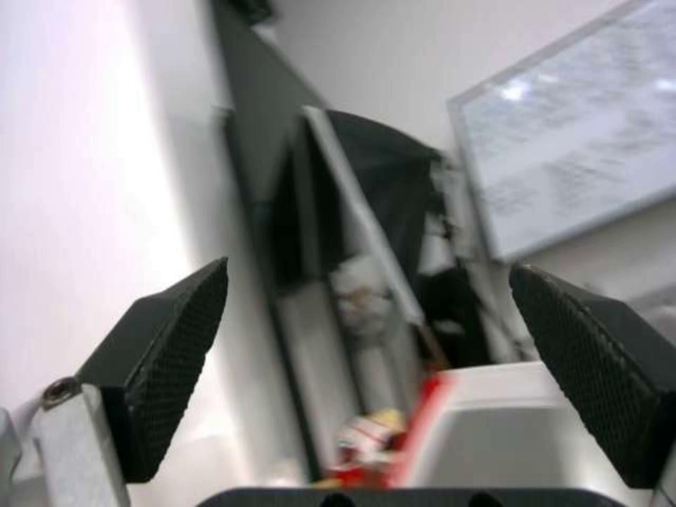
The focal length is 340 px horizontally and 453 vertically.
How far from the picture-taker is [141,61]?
782 millimetres

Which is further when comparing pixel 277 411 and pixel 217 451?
pixel 277 411

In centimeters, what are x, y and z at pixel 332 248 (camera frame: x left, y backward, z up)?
(2.6, -119.9, 1.3)

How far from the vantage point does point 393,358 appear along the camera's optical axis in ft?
6.719

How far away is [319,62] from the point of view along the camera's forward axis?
2.666m

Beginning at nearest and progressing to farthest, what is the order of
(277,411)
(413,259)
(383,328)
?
(277,411)
(413,259)
(383,328)

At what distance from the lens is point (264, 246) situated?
868 mm

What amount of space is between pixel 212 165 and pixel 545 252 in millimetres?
2030

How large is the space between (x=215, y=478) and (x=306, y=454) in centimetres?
24.1

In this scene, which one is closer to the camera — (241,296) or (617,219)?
(241,296)

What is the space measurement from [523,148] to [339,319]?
4.975ft

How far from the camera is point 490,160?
2181 millimetres

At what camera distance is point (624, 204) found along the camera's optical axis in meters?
2.011

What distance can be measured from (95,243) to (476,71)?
2.316 meters

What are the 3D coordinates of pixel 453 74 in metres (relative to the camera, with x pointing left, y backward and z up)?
(-0.789, -2.378, 0.932)

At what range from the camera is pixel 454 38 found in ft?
7.755

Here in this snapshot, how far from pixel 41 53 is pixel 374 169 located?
0.954 meters

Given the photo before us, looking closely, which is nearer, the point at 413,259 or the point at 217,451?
the point at 217,451

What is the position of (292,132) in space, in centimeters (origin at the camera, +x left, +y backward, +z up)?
(14.8, -107.0, 28.2)

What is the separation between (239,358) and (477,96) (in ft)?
6.497

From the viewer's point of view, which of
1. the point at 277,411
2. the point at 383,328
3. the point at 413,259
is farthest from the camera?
the point at 383,328

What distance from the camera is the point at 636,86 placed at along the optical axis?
1953 mm

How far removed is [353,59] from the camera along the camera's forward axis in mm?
2606
